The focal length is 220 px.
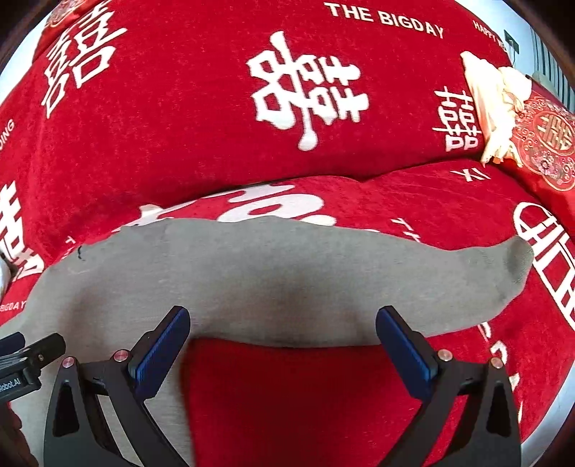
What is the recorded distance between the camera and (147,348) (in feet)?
0.226

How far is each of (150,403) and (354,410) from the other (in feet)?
0.473

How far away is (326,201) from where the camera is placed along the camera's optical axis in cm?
29.2

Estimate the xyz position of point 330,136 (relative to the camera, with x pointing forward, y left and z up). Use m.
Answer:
(0.302, -0.073, 0.164)

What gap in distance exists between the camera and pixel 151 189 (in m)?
0.291

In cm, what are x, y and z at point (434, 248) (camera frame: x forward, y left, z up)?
(21.3, -17.6, -0.3)

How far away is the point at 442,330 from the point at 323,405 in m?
0.114

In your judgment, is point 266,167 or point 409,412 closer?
point 409,412

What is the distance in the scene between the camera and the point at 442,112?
0.292 meters

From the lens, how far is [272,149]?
30.0 centimetres

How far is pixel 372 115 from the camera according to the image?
294 mm

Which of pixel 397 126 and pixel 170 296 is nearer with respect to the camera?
pixel 170 296

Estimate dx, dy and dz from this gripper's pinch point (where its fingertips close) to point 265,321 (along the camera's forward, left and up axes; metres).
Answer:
(0.028, 0.013, -0.020)

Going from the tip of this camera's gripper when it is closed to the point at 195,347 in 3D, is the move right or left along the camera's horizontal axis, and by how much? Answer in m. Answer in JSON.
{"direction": "left", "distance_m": 0.066}

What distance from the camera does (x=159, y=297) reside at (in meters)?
0.185

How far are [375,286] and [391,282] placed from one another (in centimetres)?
1.8

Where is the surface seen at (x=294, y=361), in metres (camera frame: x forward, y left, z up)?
(0.135, -0.008, -0.079)

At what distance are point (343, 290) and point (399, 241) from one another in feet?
0.311

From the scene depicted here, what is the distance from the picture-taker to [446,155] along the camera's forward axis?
0.340m

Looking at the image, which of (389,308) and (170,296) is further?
(170,296)

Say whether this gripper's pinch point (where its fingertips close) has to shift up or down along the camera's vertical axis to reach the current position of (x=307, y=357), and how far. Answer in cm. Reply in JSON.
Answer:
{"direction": "down", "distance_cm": 4.0}

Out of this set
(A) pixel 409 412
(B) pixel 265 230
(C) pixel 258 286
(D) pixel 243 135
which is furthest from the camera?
(D) pixel 243 135

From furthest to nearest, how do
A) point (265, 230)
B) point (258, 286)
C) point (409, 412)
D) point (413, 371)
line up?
point (265, 230)
point (258, 286)
point (409, 412)
point (413, 371)

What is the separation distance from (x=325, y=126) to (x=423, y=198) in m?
0.188

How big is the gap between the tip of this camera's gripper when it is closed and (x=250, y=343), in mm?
46

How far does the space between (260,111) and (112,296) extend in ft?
0.989

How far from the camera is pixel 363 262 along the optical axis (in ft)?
0.634
